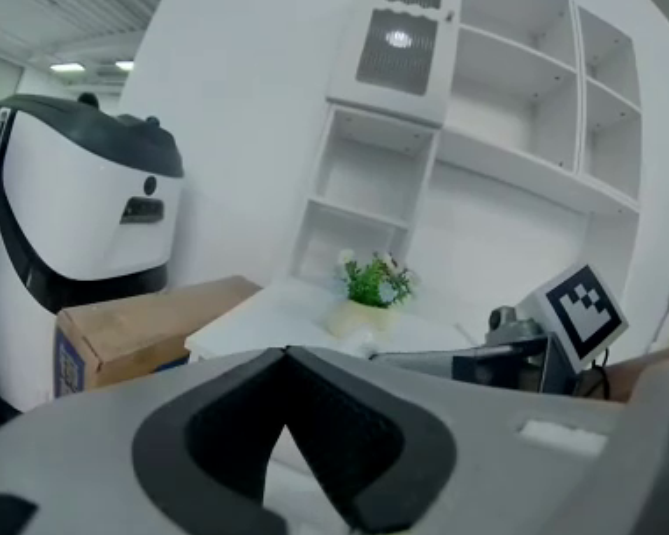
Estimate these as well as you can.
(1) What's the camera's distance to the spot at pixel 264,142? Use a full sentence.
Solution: Seen from the camera, the spot at pixel 264,142 lies at a depth of 87.0cm.
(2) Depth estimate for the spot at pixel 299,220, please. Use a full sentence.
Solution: The depth at the spot at pixel 299,220 is 65.8cm.
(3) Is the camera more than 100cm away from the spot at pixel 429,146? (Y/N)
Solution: N.
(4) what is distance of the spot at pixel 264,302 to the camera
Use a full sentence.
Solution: The spot at pixel 264,302 appears at a camera distance of 57.0cm.
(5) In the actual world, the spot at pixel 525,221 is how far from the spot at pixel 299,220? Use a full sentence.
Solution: Measured point to point, the spot at pixel 525,221 and the spot at pixel 299,220 are 78.6cm apart.
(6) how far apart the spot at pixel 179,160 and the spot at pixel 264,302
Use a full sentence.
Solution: A string stretched from the spot at pixel 179,160 to the spot at pixel 264,302 would measure 54.9cm.
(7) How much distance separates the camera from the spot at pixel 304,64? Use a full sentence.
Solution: The distance between the lens and the spot at pixel 304,64 is 80.1cm.
